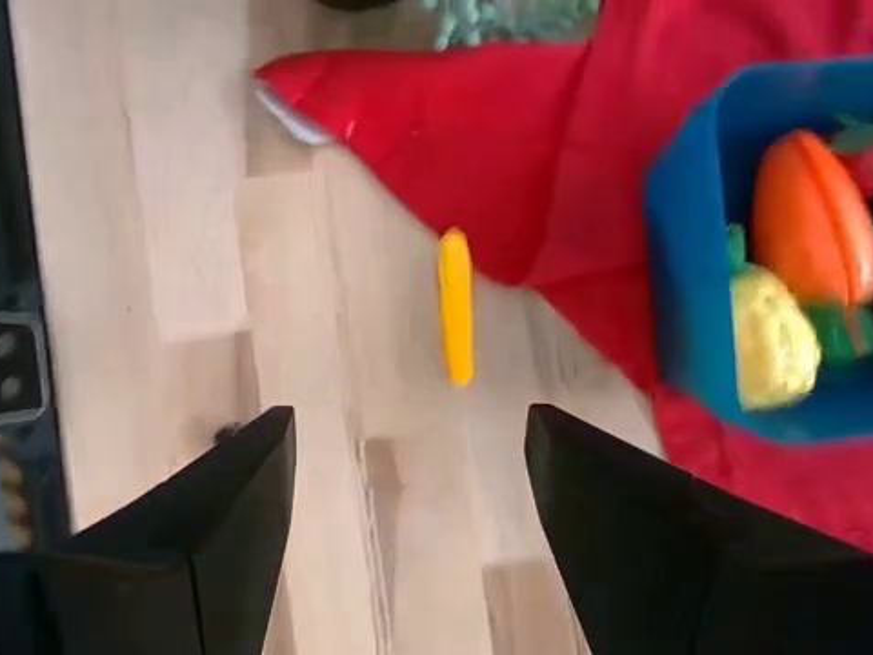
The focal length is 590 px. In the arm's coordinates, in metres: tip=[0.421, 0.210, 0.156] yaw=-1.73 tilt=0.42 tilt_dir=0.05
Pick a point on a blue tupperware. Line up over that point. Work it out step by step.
Blue tupperware: pixel (870, 399)
Where the gripper would land: (418, 389)
Gap right in the picture: about 0.166 m
Gap up in the picture: about -0.001 m
Picture right, in the arm's axes = (cos(yaw), sin(yaw)) = (cos(-1.73), sin(-1.73)) = (-0.159, -0.987)
Picture up, in the arm's axes = (-sin(yaw), cos(yaw)) = (0.987, -0.159)
Move = gap right * picture right + gap up * picture up = 0.166 * (-0.159, -0.987) + (-0.001) * (0.987, -0.159) = (-0.027, -0.164) m
Goal = tip + move = (0.421, 0.210) + (-0.027, -0.164) = (0.394, 0.046) m
Length of the move = sqrt((-0.027)^2 + (-0.164)^2) = 0.166 m
Lined up to begin with (within 0.02 m)? 0.166 >= 0.02, so no
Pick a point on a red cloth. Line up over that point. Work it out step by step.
Red cloth: pixel (510, 135)
Where the gripper would land: (418, 389)
Gap right in the picture: about 0.039 m
Gap up in the picture: about 0.110 m
Picture right, in the arm's axes = (cos(yaw), sin(yaw)) = (cos(-1.73), sin(-1.73)) = (-0.159, -0.987)
Picture up, in the arm's axes = (-sin(yaw), cos(yaw)) = (0.987, -0.159)
Move = gap right * picture right + gap up * picture up = 0.039 * (-0.159, -0.987) + 0.110 * (0.987, -0.159) = (0.102, -0.056) m
Goal = tip + move = (0.421, 0.210) + (0.102, -0.056) = (0.523, 0.154) m
Length of the move = sqrt(0.102^2 + (-0.056)^2) = 0.116 m
Lined up to begin with (within 0.02 m)? 0.116 >= 0.02, so no
